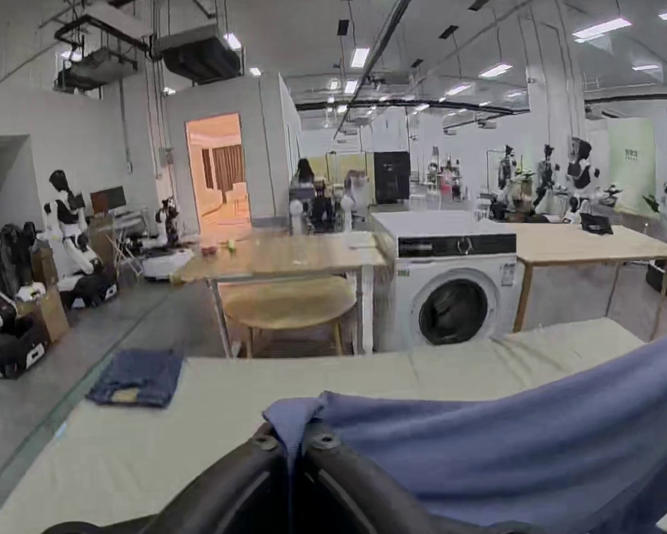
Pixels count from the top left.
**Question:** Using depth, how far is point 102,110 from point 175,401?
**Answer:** approx. 6.04 meters

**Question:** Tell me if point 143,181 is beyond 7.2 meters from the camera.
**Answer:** no

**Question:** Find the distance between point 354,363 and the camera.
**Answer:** approx. 0.91 meters

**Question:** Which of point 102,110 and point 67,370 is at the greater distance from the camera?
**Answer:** point 102,110

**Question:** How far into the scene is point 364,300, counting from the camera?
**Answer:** approx. 1.65 meters

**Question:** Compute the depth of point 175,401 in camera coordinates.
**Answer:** approx. 0.71 meters

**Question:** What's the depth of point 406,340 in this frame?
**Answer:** approx. 1.37 meters

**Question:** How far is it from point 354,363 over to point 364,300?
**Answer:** approx. 0.76 meters

